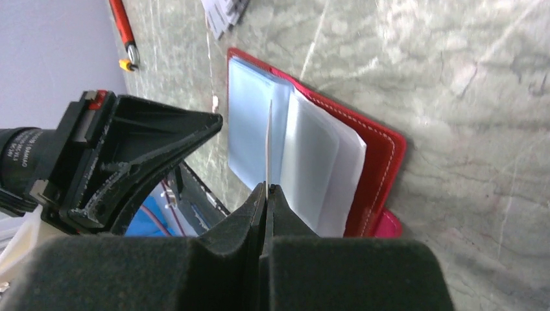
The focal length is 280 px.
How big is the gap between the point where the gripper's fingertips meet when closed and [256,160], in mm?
63

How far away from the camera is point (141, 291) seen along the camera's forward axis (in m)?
0.029

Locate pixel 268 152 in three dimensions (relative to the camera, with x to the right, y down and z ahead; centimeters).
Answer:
(-0.8, -0.1, 19.0)

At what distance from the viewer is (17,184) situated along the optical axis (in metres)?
0.182

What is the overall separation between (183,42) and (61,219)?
20.7cm

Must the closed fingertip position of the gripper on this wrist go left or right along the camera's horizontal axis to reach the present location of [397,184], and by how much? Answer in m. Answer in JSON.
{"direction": "right", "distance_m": 0.061}

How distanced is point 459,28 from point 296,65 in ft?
0.291

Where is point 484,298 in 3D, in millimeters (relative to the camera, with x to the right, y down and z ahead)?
(83, 59, 113)

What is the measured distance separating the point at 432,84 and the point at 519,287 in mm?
81

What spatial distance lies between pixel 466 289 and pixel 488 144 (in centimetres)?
6.5

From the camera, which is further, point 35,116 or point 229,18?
point 35,116

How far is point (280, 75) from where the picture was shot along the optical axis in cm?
17.7

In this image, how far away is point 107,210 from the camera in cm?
18.2

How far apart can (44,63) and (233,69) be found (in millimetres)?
628

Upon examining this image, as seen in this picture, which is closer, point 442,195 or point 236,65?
point 442,195

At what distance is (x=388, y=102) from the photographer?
0.124 metres

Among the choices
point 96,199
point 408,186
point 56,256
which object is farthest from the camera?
point 96,199

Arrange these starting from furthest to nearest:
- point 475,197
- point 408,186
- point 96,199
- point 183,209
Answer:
point 183,209
point 96,199
point 408,186
point 475,197

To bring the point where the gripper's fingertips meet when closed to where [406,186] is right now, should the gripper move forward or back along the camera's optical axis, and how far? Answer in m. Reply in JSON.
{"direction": "back", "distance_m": 0.021}

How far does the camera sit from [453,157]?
0.354 feet

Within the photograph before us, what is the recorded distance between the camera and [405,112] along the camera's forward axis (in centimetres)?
11.9

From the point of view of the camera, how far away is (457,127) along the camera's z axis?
0.341 ft

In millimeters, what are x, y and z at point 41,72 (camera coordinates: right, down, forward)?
(-515, -177, 600)

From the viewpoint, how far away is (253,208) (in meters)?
0.105

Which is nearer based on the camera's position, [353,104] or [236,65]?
[353,104]

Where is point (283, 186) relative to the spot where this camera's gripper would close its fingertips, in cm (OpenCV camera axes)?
(0.8, 0.3, 4.3)

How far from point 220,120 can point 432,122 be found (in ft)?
0.555
